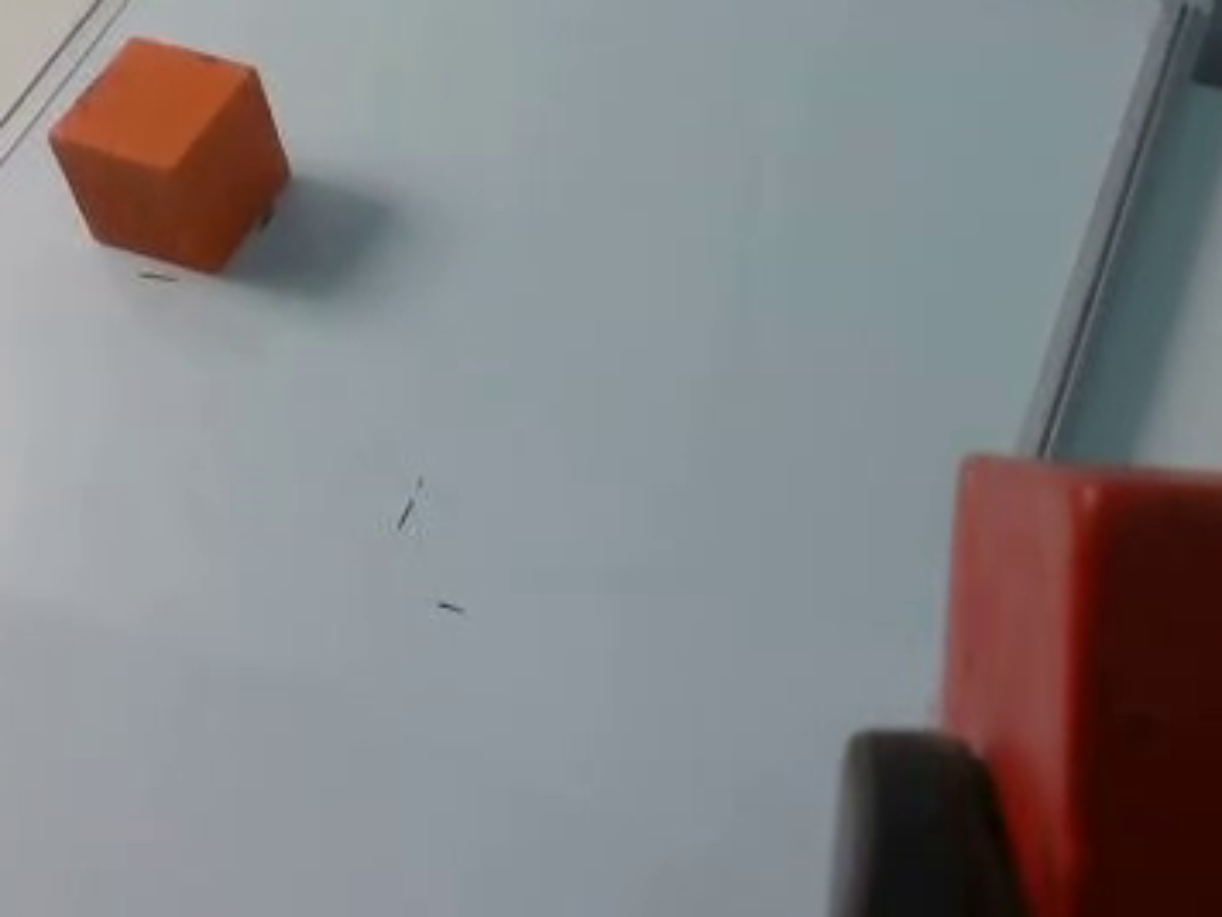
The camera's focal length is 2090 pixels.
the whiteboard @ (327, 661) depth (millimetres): 597
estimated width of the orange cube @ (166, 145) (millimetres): 70
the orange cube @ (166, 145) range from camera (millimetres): 661
